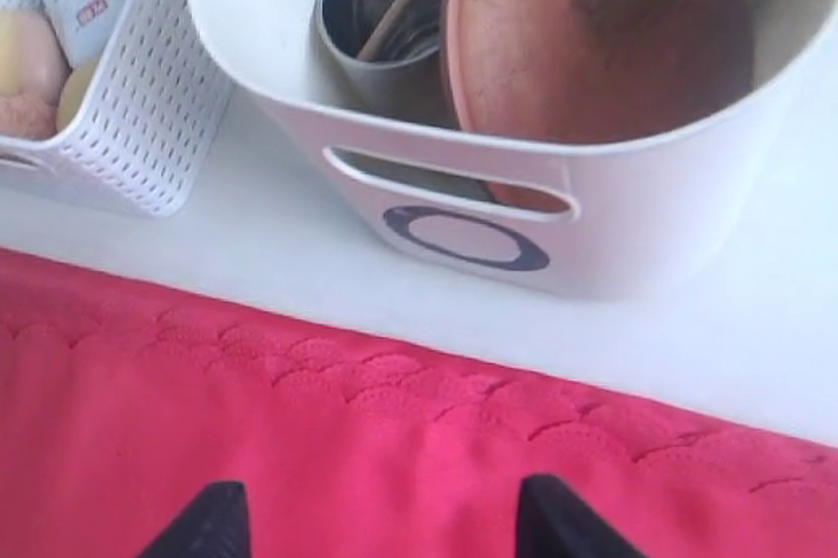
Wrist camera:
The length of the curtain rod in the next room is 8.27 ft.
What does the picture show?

Two white containers holding various items sit on a white surface beside a bright pinkish-red cloth, with two dark gripper fingers at the bottom edge.

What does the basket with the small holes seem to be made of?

It seems to be made of plastic.

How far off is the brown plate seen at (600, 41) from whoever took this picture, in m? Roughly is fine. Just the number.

0.28

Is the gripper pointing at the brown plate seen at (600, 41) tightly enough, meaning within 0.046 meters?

no

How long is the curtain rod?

The curtain rod is 8.27 ft long.

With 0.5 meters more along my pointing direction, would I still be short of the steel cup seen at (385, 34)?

no

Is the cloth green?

No, it's pinkish-red.

